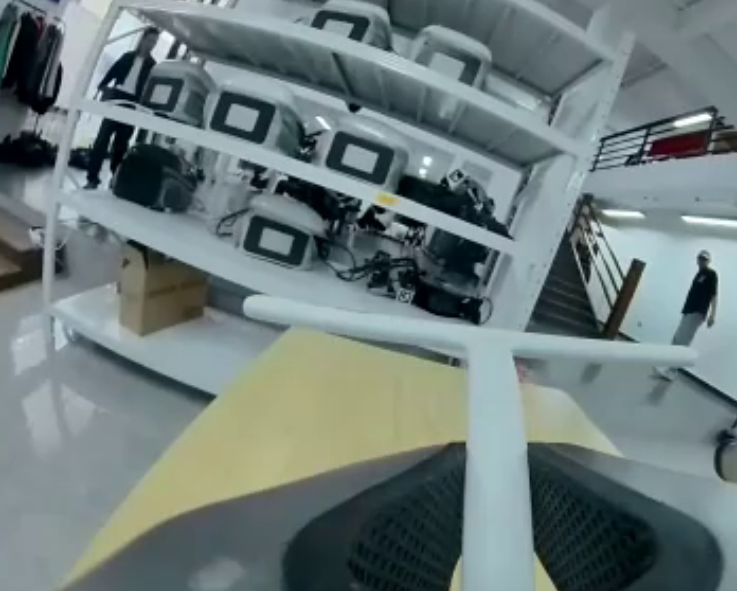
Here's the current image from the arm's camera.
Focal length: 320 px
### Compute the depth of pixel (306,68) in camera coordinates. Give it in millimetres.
It's roughly 1293 millimetres from the lens.

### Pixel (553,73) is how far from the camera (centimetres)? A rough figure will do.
Estimated at 109 centimetres.

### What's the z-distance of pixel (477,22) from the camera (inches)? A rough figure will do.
It's about 41 inches away.

